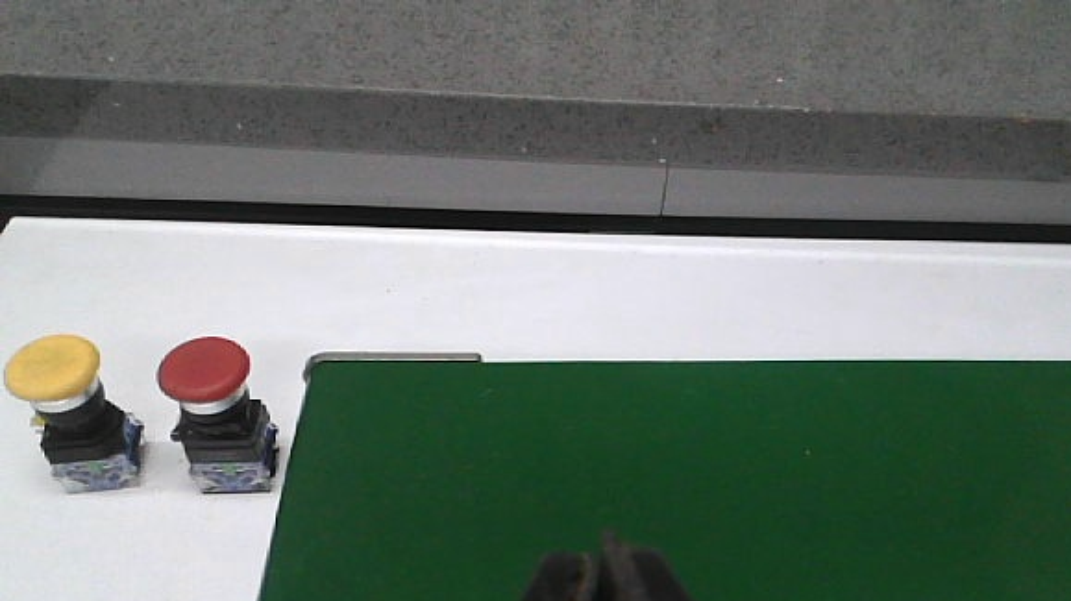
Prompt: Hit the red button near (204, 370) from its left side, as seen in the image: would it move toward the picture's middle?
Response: Yes.

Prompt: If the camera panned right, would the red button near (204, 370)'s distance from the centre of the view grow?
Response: Yes.

